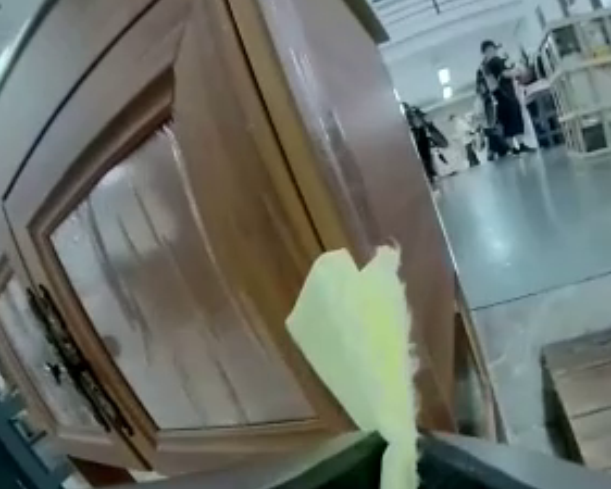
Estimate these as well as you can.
Where in the image do you see any door fronts, and how far from the camera (in meters)?
x=170, y=296, 0.195 m

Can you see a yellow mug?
no

